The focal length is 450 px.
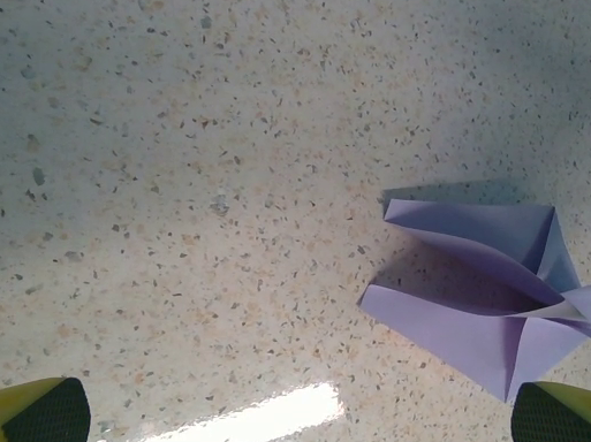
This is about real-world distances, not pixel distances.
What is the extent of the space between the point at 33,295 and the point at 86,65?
0.264 feet

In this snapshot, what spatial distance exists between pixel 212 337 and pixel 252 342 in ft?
0.059

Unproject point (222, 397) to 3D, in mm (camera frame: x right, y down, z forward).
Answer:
(-29, 71, 178)

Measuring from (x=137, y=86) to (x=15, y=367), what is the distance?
10.5cm

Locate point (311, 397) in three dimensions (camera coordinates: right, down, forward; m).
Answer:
(0.007, 0.080, 0.199)

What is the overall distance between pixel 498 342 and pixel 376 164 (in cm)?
12.5

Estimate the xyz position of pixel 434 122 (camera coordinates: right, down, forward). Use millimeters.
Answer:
(74, -52, 239)

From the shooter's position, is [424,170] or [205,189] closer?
[205,189]

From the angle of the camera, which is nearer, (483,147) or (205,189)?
(205,189)

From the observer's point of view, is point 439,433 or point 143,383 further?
point 439,433

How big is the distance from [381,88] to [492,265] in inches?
4.42

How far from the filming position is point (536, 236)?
262 millimetres

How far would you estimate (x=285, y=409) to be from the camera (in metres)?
0.192

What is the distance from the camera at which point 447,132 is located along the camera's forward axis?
243 mm

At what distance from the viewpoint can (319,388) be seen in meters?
0.201

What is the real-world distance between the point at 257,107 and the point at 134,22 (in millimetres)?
55

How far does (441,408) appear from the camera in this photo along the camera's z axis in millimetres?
240

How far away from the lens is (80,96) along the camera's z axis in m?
0.154

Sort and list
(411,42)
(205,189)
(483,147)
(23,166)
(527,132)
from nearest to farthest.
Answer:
(23,166) < (205,189) < (411,42) < (483,147) < (527,132)

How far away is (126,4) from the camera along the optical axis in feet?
0.532

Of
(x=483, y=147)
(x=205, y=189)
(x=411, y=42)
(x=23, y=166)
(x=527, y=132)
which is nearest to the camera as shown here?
(x=23, y=166)

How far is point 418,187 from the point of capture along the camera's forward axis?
0.762 feet

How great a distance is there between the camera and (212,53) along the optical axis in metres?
0.178
